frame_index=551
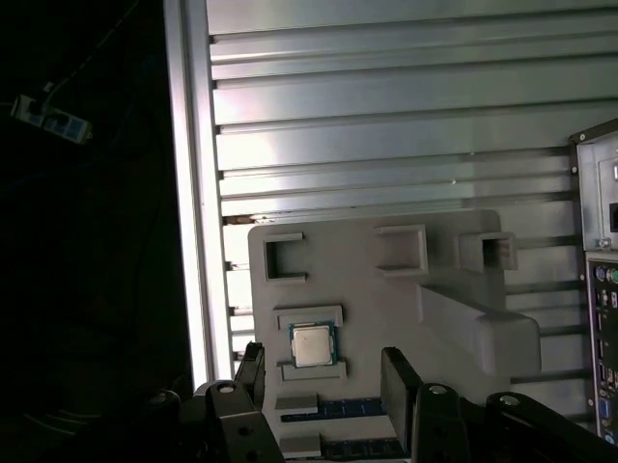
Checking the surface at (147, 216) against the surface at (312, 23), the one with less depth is the surface at (312, 23).
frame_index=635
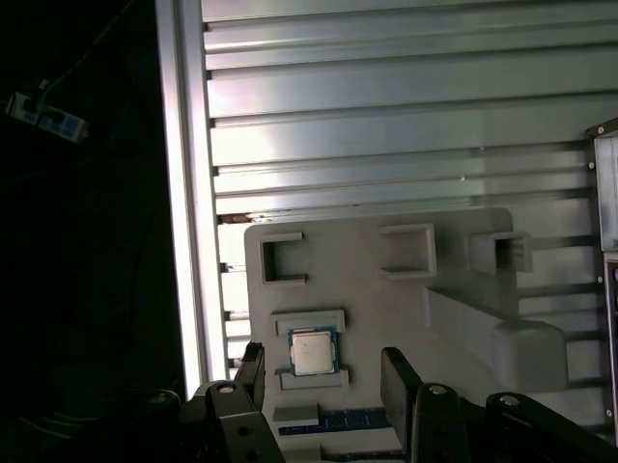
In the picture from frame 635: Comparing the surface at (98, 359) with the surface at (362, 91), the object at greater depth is the surface at (98, 359).
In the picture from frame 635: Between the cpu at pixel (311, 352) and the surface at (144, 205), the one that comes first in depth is the cpu at pixel (311, 352).
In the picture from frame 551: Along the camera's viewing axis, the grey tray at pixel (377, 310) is 33 cm out.
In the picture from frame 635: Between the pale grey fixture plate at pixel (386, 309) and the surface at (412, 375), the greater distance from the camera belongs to the pale grey fixture plate at pixel (386, 309).
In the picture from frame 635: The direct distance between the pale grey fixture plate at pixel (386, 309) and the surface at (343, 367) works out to 6 cm.
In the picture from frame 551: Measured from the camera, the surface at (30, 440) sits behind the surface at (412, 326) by 87 cm.
